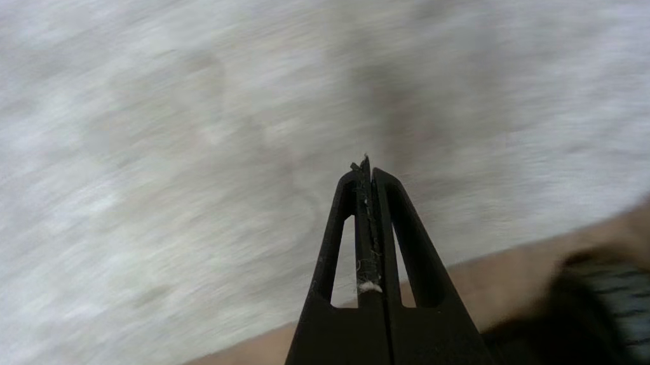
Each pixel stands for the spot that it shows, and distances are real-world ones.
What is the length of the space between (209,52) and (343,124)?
0.11 metres

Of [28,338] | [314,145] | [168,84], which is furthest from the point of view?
[28,338]

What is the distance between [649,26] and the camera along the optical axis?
31.8 centimetres

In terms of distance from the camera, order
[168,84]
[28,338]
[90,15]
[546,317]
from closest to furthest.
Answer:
[90,15] → [168,84] → [28,338] → [546,317]

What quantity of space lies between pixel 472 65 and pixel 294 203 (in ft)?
0.60

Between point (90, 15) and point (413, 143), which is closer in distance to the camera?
point (90, 15)

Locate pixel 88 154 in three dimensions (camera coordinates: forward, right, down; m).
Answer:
(0.309, -0.175, -0.020)

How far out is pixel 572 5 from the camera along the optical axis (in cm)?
30.1

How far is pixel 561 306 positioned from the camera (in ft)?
1.44

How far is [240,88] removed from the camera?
300 millimetres

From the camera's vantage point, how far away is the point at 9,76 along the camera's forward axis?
27.3 centimetres

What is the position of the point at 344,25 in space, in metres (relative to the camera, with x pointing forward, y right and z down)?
(0.288, 0.014, -0.107)

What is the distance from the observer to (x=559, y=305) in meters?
0.44

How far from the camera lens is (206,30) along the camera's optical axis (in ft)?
0.91

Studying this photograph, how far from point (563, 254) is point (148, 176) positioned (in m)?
0.43

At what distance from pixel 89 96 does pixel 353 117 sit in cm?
18.8

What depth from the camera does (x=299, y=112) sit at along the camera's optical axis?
317 mm

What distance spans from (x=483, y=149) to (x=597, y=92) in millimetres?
102

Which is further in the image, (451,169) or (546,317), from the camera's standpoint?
(546,317)

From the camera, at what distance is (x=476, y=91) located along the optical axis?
328 millimetres

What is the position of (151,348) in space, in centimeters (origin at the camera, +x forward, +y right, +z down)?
(44.2, -18.8, 18.1)

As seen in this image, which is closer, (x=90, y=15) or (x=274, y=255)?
(x=90, y=15)

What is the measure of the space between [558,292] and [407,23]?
0.35 meters
